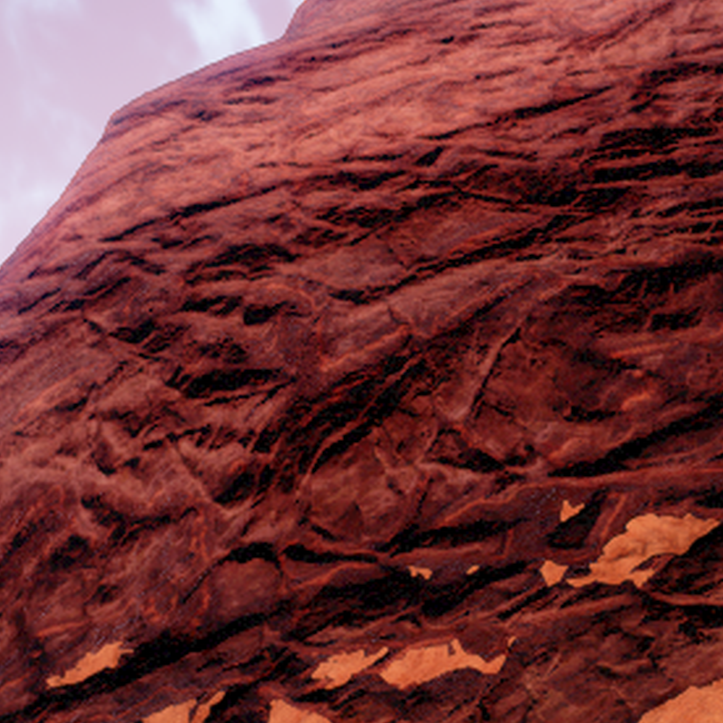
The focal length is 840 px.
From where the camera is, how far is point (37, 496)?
5.42 meters

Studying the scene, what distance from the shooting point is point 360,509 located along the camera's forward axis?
155 inches

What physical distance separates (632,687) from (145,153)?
867 cm

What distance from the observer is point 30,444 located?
228 inches

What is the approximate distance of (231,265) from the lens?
6474 millimetres

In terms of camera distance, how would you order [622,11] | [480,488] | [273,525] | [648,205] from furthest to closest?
[622,11] > [648,205] > [273,525] > [480,488]

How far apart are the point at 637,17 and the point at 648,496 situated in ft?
20.9

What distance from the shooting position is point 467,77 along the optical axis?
26.6 ft

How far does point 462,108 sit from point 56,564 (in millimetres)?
4909

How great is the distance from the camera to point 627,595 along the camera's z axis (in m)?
2.57

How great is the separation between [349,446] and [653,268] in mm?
1807

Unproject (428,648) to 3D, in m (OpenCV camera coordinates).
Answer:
(0.24, 0.92, 2.87)

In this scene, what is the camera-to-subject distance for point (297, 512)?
13.7 ft

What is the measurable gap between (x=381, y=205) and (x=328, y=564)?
336cm

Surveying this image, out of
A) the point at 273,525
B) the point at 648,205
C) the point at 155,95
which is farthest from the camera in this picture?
the point at 155,95

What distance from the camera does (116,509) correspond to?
16.3 feet

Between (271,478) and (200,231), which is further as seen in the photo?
(200,231)

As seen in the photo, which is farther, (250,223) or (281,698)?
(250,223)

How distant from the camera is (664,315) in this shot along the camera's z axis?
3.89m

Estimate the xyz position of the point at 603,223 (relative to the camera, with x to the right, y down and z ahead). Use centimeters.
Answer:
(148, -84, 490)

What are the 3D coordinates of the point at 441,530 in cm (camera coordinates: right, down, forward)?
(35, 67, 354)

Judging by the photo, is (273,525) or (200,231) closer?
(273,525)

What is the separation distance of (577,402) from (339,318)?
6.21ft
